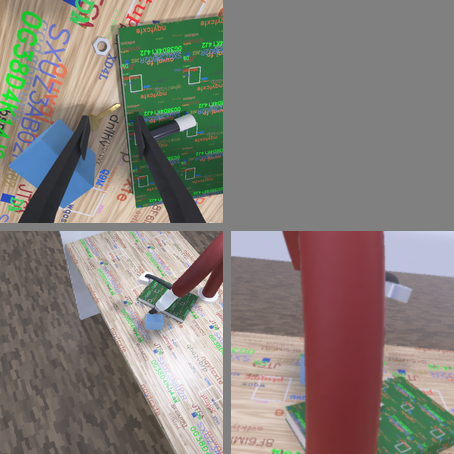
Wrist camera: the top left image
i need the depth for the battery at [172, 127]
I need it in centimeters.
14.2 centimeters.
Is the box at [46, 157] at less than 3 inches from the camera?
No.
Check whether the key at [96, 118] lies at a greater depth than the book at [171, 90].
Yes.
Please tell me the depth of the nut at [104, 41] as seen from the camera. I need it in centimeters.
14.0 centimeters.
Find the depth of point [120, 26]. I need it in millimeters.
145 millimeters.
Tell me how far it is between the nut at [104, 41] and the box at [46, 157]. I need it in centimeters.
12.5 centimeters.
